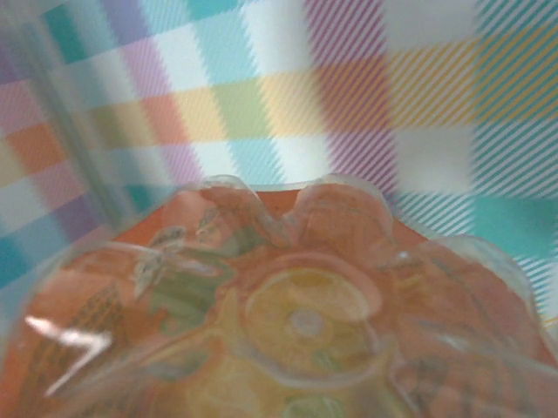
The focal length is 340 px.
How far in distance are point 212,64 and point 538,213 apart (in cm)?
46.1

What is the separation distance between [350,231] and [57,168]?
0.781m

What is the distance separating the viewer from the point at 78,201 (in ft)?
2.592

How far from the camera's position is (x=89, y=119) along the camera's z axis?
0.718m

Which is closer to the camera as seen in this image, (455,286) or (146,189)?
(455,286)

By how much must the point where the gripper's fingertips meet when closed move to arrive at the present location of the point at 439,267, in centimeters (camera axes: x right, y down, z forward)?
(8.0, -0.7, 7.5)

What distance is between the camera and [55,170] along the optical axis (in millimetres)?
743

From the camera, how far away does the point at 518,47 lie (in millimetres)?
321

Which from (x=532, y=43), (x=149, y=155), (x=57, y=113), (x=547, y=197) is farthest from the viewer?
(x=57, y=113)

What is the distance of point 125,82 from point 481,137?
566mm

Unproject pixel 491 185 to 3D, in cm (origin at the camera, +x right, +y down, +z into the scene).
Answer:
(25.2, -2.9, 39.6)

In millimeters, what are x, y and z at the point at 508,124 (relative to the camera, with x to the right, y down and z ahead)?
(245, -91, 356)

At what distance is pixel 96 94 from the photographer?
664 millimetres

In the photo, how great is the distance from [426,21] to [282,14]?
166 mm

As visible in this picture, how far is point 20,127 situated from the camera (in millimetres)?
682

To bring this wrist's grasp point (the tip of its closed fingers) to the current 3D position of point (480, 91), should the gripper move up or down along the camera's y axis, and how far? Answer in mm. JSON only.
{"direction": "up", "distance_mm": 158}

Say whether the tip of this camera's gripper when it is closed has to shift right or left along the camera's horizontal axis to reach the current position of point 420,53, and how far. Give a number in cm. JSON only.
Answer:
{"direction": "right", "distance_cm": 15.4}

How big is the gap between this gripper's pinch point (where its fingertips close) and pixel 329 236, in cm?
8.2

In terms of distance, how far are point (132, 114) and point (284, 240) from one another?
579mm

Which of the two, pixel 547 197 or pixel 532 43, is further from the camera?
pixel 547 197

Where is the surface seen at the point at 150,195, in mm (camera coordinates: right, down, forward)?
(-273, -32, 750)

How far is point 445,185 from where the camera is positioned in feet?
1.385

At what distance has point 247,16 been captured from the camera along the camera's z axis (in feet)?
1.428

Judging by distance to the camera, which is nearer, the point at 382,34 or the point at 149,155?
the point at 382,34

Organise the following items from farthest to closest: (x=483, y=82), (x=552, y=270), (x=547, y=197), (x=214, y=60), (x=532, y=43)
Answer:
(x=214, y=60)
(x=552, y=270)
(x=547, y=197)
(x=483, y=82)
(x=532, y=43)

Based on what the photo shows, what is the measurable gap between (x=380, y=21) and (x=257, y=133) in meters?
0.227

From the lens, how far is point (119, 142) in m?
0.706
